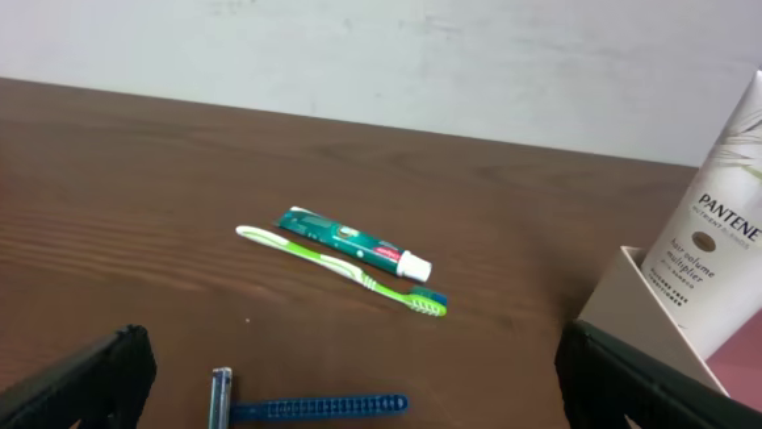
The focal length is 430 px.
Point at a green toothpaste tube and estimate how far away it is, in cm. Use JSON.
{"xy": [369, 249], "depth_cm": 35.3}
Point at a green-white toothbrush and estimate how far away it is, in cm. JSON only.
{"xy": [425, 302], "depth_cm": 32.3}
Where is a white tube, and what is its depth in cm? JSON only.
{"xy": [702, 265], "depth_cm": 23.6}
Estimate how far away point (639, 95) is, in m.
0.571
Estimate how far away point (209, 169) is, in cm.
46.5
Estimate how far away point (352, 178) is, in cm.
48.1
